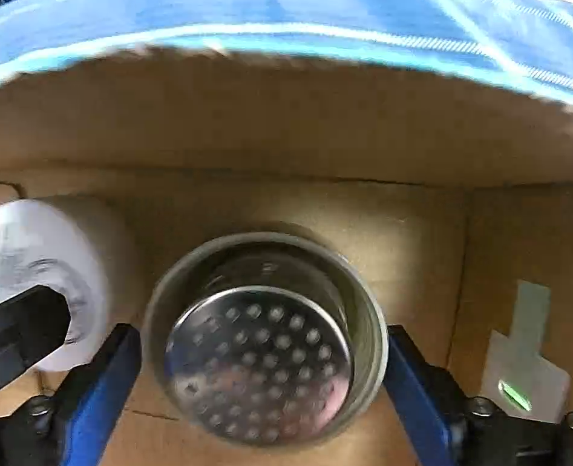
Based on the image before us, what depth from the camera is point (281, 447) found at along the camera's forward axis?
9.0 centimetres

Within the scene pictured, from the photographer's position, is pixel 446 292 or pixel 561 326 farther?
pixel 446 292

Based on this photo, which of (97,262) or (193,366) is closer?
(193,366)

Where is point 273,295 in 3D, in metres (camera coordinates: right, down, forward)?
(-0.003, 0.014, 0.083)

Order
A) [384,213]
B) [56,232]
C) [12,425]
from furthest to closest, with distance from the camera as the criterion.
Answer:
[384,213]
[56,232]
[12,425]

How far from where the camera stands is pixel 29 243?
0.11 m

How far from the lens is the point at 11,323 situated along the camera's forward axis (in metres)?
0.07

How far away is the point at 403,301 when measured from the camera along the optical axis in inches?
5.58

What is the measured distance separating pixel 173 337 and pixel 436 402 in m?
0.07

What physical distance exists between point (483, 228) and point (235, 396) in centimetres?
10.5

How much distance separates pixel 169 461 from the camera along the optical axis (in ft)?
0.51

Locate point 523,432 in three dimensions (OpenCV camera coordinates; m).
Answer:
(0.060, 0.049, 0.068)

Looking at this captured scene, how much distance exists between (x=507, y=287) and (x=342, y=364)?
0.07 metres

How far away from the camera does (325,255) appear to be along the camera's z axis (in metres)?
0.10

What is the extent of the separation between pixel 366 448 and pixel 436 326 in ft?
0.21

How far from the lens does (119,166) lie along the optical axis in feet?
0.43

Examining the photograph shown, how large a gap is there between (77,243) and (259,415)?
0.250ft

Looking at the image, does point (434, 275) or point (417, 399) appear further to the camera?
point (434, 275)

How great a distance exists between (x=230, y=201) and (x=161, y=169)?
3.0cm

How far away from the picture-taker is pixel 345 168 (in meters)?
0.12

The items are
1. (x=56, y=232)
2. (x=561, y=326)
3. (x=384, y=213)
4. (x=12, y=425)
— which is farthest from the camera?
(x=384, y=213)

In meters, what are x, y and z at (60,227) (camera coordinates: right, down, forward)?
(-0.073, -0.002, 0.105)

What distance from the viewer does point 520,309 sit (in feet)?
0.33
